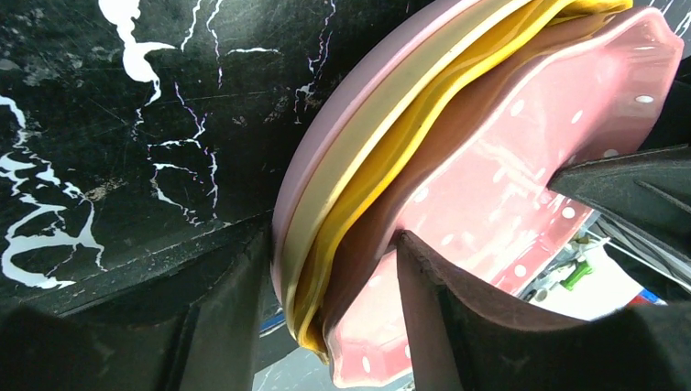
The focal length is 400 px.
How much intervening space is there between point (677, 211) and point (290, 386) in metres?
0.294

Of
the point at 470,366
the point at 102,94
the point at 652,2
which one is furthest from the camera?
the point at 652,2

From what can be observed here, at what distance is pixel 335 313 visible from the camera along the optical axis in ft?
0.423

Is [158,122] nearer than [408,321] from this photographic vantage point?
Yes

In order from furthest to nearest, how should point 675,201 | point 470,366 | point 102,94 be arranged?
point 675,201 → point 102,94 → point 470,366

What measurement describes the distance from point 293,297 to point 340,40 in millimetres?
88

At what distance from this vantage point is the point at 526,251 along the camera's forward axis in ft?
0.824

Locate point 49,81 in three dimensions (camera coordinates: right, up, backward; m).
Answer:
(-0.071, 0.027, -0.092)

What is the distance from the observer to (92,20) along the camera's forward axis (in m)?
0.089

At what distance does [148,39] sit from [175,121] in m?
0.026

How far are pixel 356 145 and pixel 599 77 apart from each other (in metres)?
0.117

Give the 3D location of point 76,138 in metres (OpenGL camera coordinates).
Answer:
(-0.072, 0.015, -0.104)

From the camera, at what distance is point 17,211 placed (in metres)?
0.107

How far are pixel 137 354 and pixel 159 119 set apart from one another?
0.259 ft

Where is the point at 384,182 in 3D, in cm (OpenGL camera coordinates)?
(1.1, 0.4, -11.1)

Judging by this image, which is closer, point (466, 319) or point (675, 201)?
point (466, 319)

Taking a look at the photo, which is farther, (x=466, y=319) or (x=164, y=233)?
(x=164, y=233)

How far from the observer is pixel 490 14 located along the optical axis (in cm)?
10.7

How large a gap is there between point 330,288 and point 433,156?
0.181ft

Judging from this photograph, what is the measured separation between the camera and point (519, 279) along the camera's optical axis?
9.92 inches

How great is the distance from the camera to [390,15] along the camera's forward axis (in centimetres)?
14.0

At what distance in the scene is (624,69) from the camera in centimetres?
16.1

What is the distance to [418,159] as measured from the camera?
0.113 m
